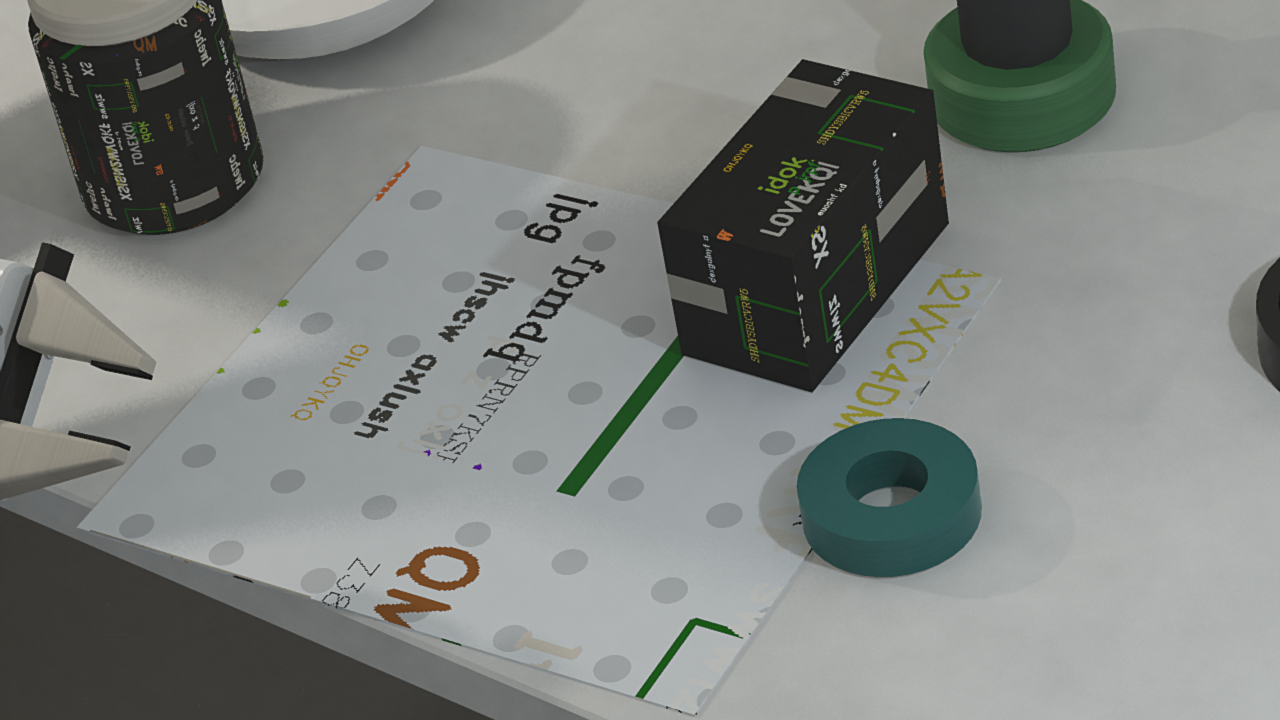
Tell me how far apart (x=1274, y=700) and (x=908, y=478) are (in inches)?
7.16

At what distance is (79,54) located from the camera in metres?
1.541

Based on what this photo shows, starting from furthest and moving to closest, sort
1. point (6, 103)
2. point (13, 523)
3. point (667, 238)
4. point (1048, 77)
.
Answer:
point (13, 523), point (6, 103), point (1048, 77), point (667, 238)

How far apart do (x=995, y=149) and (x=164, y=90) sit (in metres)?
0.362

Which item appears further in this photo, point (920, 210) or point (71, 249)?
point (71, 249)

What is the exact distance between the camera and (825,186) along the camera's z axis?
4.722 ft

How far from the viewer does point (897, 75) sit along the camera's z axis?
161.5 centimetres

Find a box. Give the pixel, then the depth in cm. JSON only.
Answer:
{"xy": [805, 224], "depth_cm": 142.2}

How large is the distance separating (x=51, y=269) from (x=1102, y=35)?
478mm

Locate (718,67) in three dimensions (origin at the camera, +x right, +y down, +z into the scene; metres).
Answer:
(0.036, -0.134, 1.640)

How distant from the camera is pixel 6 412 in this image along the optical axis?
1358mm

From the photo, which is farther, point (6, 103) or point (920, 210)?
point (6, 103)

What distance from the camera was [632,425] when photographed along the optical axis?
4.777 feet

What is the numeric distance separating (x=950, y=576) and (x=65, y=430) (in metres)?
0.393

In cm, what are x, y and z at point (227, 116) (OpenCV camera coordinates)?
(-18.3, -10.8, 158.3)

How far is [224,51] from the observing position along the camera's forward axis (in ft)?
5.160

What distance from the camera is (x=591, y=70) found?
5.424 ft

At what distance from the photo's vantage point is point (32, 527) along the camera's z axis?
9.061ft
